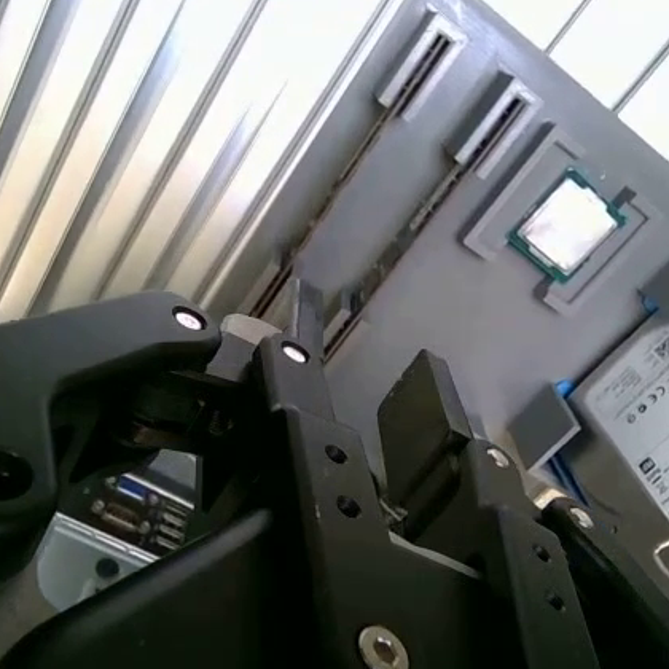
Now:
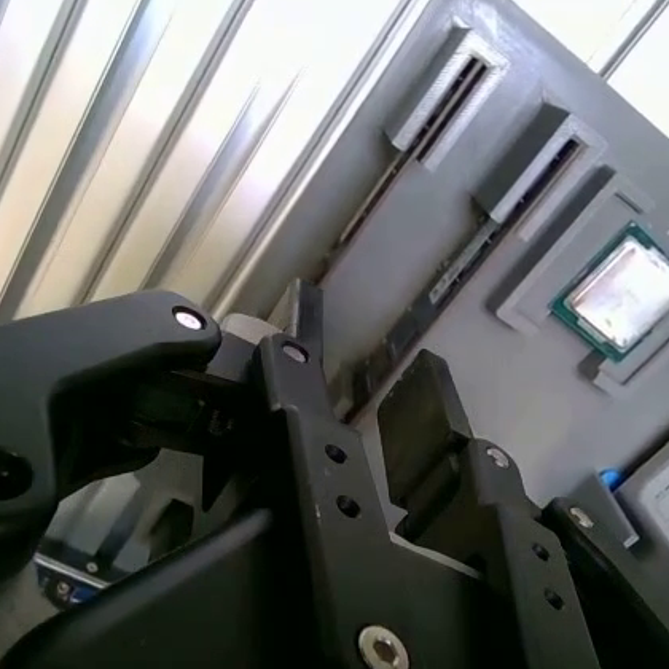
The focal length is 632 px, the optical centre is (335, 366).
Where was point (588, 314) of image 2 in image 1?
[537, 242]
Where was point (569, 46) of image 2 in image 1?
[518, 27]
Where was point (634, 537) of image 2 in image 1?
[577, 427]
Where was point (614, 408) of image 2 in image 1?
[562, 324]
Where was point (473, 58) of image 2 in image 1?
[439, 34]
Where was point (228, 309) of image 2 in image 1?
[249, 240]
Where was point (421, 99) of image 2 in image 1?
[401, 66]
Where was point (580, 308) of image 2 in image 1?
[531, 237]
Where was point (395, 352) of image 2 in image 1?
[383, 271]
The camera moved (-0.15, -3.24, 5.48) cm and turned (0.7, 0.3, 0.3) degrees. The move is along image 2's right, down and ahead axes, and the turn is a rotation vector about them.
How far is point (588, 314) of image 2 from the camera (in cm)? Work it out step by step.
Same point in image 1: (537, 242)
Lens distortion: small
With the camera's turn undone = (537, 242) rotated by (-0.7, -0.3, -0.3) degrees = (532, 249)
Shift in y = 249 − 314 = -65 px
Pixels from centre = 249 − 366 = -117 px
Depth = (focal length × move down − pixels from centre × move ahead) ÷ shift = (632 × (-3.24) − (-117) × 5.48) ÷ (-65) = (-2047.68 − (-641.16)) ÷ (-65) = -1406.52 ÷ (-65) = 21.6 cm
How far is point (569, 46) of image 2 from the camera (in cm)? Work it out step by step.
Same point in image 1: (518, 27)
Lens distortion: small
With the camera's turn undone = (518, 27) rotated by (-0.7, -0.3, -0.3) degrees = (512, 36)
Shift in x = 512 − 569 = -57 px
Pixels from centre = 512 − 335 = 177 px
Depth = (focal length × move right − pixels from centre × move ahead) ÷ shift = (632 × (-0.15) − 177 × 5.48) ÷ (-57) = (-94.8 − 969.96) ÷ (-57) = -1064.76 ÷ (-57) = 18.7 cm
